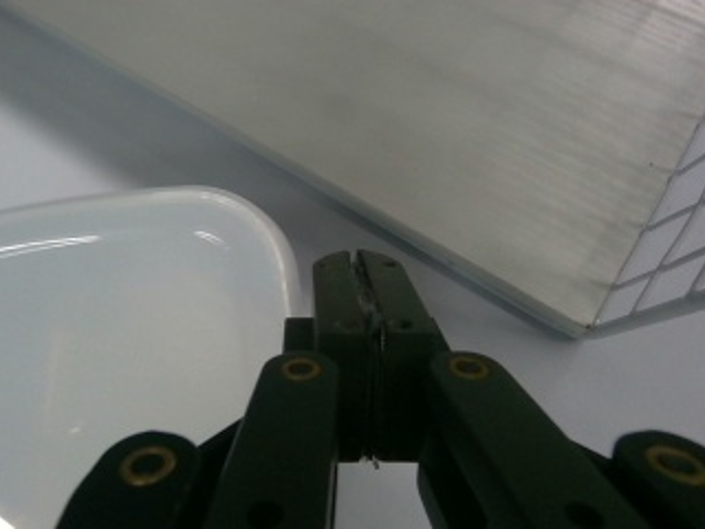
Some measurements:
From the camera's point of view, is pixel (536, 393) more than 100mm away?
Yep
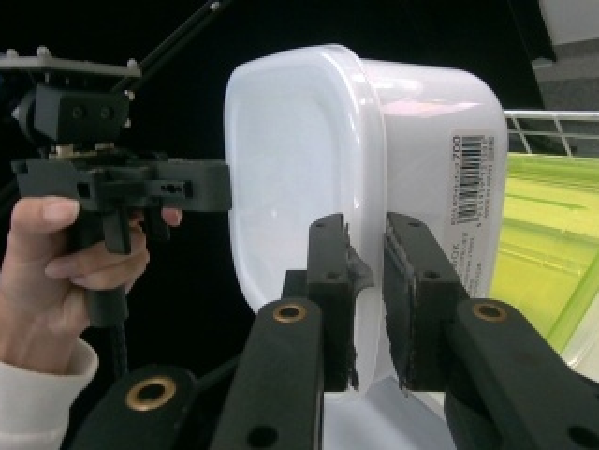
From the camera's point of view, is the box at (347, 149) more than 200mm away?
Nope
